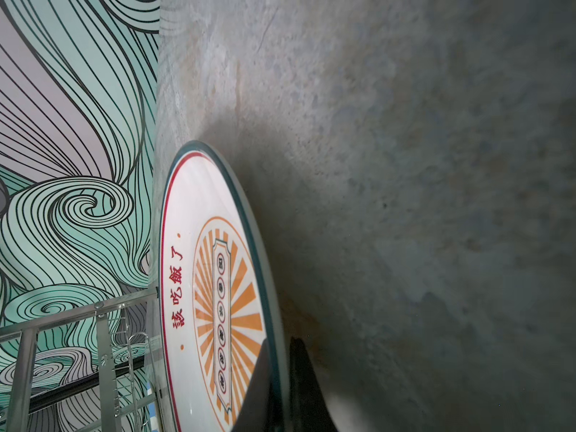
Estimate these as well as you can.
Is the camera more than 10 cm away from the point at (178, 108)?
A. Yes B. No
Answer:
A
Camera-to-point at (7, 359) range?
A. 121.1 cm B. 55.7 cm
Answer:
B
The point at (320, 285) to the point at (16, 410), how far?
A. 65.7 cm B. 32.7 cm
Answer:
B
